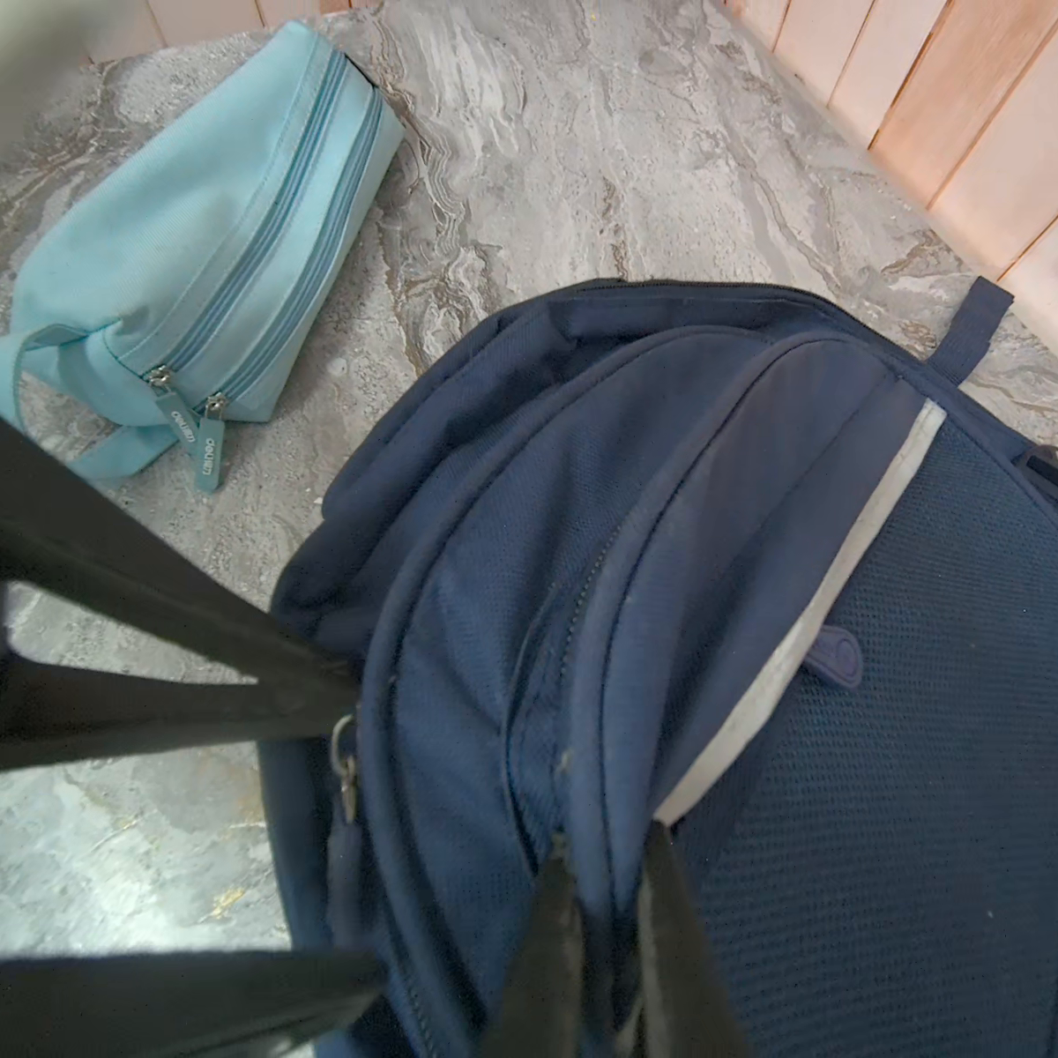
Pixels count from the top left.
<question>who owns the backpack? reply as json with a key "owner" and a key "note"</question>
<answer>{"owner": null, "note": "can't tell who owns it from the photo"}</answer>
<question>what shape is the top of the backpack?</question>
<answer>rounded, like an arch</answer>
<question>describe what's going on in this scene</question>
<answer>a navy backpack and a light blue zippered pouch are sitting on a grey marble-patterned surface, with pale wooden panelling at the edges. dark gripper fingers reach in from the left and bottom, and a pair of them is right at the backpack's zippered front.</answer>
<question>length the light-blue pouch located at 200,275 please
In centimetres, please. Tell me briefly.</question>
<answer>22.1 cm end to end.</answer>
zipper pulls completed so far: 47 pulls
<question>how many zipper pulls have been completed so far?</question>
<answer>47 pulls</answer>
